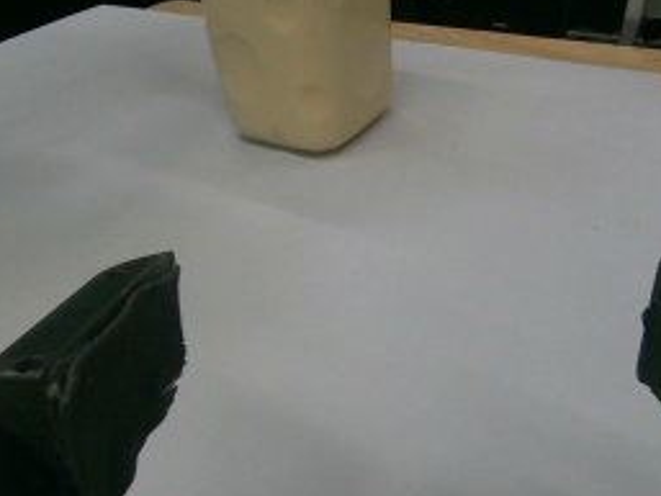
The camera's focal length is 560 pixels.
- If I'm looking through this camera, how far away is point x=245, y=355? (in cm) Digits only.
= 21.1
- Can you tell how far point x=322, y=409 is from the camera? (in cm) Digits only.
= 18.8
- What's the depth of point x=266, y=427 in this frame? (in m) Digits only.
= 0.186
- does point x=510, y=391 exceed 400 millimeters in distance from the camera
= no
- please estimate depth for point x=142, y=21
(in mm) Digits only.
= 558
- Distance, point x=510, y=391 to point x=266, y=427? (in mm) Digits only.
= 83
